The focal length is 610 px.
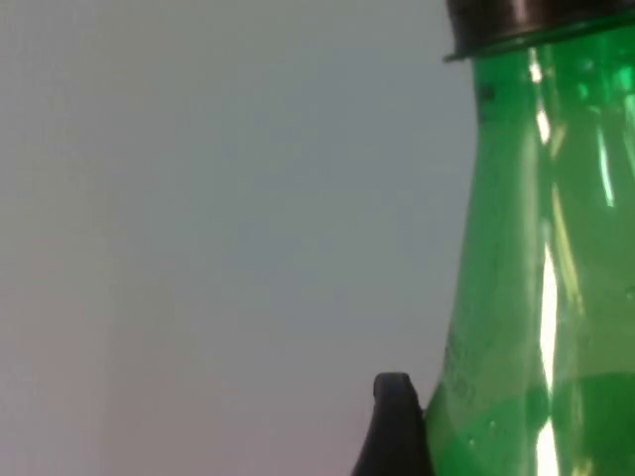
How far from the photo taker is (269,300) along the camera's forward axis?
308 mm

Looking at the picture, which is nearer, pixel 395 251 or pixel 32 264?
pixel 32 264

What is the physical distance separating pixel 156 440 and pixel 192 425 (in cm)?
2.0

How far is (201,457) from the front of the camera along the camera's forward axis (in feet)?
1.15

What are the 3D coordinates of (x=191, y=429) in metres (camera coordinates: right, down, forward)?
(-0.071, 0.099, 0.336)

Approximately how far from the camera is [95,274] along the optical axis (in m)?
0.28

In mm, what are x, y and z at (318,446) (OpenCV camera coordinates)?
(-2, 126, 387)

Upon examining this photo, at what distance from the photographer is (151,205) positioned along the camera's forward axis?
0.916 ft

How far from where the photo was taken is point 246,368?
0.33 metres

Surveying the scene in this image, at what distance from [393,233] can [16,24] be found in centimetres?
19.9

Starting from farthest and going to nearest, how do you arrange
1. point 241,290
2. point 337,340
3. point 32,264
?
1. point 337,340
2. point 241,290
3. point 32,264

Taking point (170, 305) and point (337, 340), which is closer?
point (170, 305)

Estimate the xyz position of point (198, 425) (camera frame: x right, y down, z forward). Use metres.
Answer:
(-0.067, 0.097, 0.336)

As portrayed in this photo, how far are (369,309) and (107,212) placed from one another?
0.485 ft

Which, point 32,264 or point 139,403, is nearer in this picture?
point 32,264

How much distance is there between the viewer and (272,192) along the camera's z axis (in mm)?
292

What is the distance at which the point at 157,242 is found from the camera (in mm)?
279

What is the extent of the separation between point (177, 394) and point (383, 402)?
9.33 inches

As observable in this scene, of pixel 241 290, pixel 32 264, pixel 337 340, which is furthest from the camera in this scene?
pixel 337 340

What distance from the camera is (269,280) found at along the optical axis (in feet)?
0.99

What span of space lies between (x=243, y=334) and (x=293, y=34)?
0.15 meters

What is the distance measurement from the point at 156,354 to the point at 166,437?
0.198 ft

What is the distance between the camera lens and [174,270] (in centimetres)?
28.3
